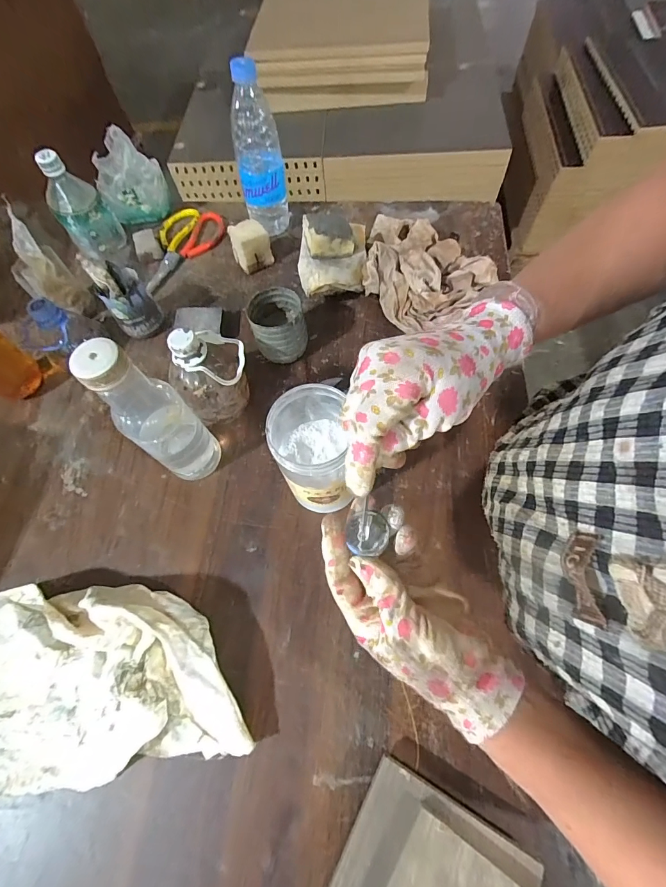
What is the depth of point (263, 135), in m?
0.530
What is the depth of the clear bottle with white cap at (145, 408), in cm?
39.1
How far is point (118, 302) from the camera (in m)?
0.507
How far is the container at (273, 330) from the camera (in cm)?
51.6
